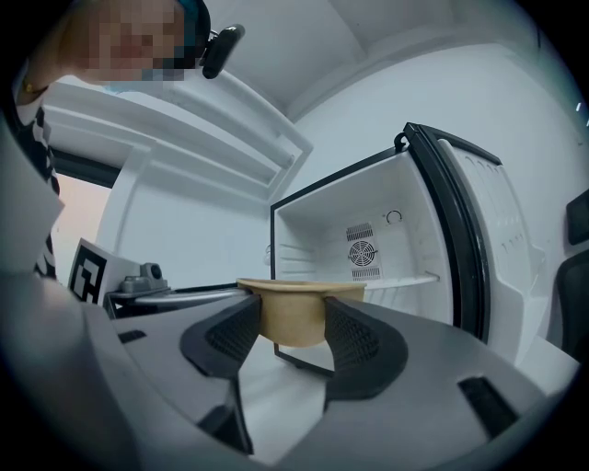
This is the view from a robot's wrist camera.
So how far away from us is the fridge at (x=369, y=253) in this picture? 16.1 inches
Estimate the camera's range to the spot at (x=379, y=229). 15.9 inches
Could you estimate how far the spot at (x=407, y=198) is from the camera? 12.0 inches
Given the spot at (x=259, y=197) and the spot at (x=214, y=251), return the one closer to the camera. the spot at (x=214, y=251)
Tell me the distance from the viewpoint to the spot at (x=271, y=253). 15.9 inches
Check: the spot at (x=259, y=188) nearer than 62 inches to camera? yes
